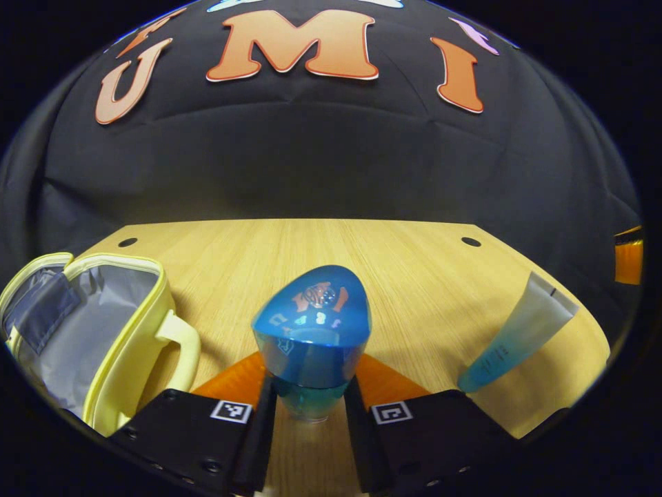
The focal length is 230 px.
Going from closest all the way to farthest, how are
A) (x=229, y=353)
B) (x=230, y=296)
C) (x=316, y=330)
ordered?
(x=316, y=330) < (x=229, y=353) < (x=230, y=296)

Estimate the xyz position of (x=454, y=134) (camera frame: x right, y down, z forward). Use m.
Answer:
(0.325, -0.330, 0.433)

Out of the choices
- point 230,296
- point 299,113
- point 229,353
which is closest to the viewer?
point 229,353

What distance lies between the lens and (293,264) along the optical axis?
354 mm

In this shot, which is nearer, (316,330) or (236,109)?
(316,330)

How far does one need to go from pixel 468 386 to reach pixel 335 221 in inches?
17.89

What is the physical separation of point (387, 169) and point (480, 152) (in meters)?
0.311

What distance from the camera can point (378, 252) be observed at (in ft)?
1.324

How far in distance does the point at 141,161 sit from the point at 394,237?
0.669 m

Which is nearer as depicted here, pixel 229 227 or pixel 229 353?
pixel 229 353

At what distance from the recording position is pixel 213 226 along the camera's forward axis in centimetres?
46.8

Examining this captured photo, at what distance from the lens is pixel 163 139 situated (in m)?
0.352

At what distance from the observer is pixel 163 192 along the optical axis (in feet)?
1.411

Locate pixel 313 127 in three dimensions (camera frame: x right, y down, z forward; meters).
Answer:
(-0.031, -0.292, 0.404)

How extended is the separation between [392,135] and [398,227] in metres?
0.249

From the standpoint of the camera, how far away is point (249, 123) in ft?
1.233

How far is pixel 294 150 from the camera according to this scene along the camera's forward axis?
1.396 feet

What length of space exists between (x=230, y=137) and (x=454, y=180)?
0.563m

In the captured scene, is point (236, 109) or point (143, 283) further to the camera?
point (236, 109)

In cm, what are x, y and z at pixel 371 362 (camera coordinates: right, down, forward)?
(2.6, 7.8, 11.6)

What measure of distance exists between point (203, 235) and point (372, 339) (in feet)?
1.354

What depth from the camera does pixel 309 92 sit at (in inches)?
14.05

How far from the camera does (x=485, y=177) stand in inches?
19.74
